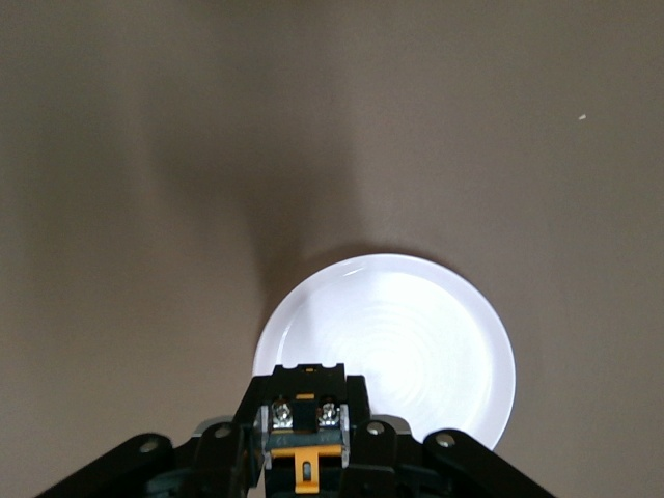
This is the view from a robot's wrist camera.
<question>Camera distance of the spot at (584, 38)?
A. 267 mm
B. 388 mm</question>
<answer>A. 267 mm</answer>
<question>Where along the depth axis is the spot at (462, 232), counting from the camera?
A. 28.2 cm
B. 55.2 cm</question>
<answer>A. 28.2 cm</answer>
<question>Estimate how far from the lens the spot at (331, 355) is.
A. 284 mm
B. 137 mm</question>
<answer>A. 284 mm</answer>
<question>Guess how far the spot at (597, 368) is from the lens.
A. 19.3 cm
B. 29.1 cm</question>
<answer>B. 29.1 cm</answer>
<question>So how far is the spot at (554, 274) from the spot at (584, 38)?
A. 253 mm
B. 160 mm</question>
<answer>B. 160 mm</answer>
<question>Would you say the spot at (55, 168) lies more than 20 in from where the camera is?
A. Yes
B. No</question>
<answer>B. No</answer>
